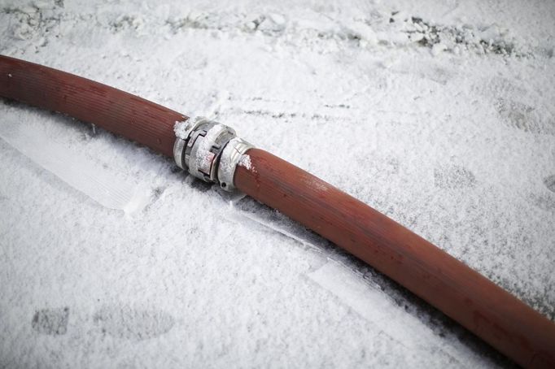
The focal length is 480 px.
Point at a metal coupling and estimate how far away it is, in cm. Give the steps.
Position in the image: (208, 150)
Edge pixels: (175, 127), (234, 169)
Span in the image = sqrt((234 - 175)**2 + (169 - 127)**2) = 72 px
Real span ~ 16.5 cm
Distance = focal length * real span / span in the image = 480 * 16.5 / 72 = 110.0 cm
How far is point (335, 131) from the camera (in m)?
1.289
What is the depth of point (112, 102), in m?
1.185
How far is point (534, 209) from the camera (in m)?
1.134
